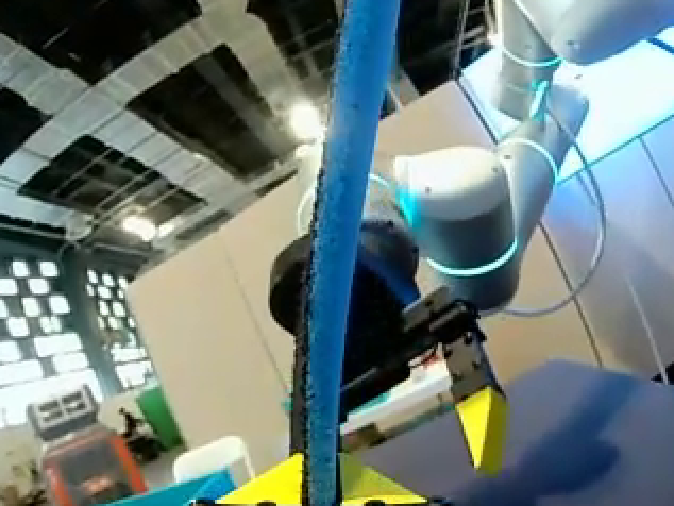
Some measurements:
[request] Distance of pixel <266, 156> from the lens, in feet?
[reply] approx. 25.8 feet
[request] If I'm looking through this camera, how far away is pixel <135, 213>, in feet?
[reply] approx. 25.4 feet
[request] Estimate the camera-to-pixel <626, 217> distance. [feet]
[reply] approx. 6.4 feet
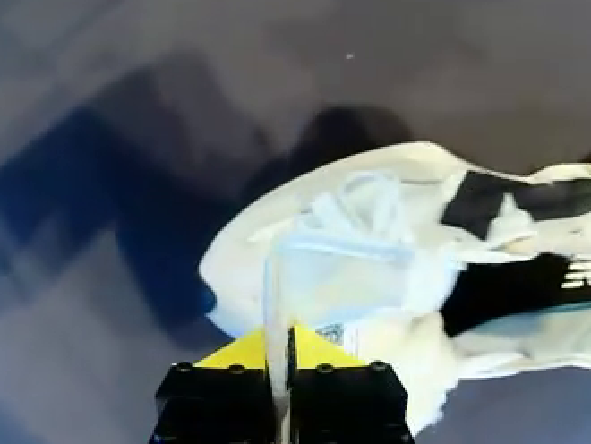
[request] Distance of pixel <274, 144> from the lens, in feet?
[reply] approx. 0.7 feet
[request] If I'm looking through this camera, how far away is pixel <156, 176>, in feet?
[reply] approx. 0.7 feet
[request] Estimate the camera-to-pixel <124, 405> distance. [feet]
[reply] approx. 0.8 feet
